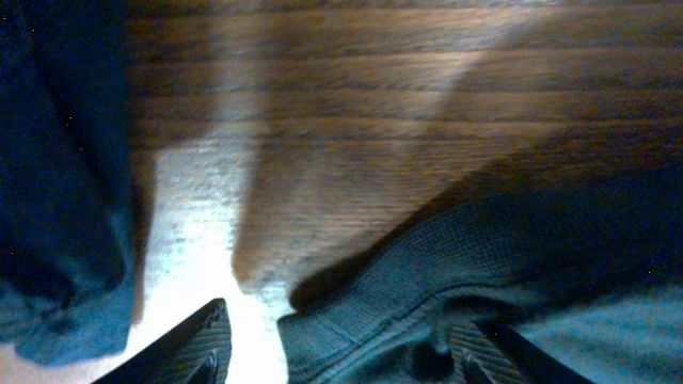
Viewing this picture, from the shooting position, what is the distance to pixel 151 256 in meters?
0.096

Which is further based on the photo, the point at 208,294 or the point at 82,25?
the point at 208,294

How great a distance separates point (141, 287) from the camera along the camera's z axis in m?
0.103

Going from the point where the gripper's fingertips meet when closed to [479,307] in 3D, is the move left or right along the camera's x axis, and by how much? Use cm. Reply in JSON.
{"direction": "right", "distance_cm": 3.6}

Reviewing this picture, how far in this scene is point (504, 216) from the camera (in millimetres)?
80

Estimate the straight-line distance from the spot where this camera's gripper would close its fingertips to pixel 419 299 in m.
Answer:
0.022

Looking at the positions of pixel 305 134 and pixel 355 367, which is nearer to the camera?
pixel 305 134

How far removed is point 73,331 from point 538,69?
0.129 metres

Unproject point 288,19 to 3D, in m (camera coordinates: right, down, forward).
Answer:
(-0.010, -0.031, 0.062)

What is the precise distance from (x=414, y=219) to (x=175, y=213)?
60 millimetres

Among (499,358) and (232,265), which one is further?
(232,265)

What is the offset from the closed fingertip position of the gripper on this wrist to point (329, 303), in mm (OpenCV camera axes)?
(-3, -2, 3)

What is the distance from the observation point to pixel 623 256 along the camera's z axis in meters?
0.080

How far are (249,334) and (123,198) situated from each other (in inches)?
2.31

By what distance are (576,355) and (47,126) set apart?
138mm

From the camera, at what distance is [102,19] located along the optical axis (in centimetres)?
6.2

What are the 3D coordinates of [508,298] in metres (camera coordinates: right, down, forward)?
(0.042, 0.027, 0.087)

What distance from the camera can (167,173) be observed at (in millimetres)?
81

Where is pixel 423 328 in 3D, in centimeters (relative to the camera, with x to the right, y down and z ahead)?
(2.2, 3.7, 9.4)

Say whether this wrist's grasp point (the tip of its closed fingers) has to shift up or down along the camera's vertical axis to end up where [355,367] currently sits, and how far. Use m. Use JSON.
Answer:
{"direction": "down", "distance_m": 0.019}

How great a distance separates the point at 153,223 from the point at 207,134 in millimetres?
32

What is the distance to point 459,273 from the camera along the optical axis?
0.086m

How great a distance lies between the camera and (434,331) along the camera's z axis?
94mm

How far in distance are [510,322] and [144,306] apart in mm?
107

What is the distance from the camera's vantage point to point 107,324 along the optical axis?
9.7 centimetres
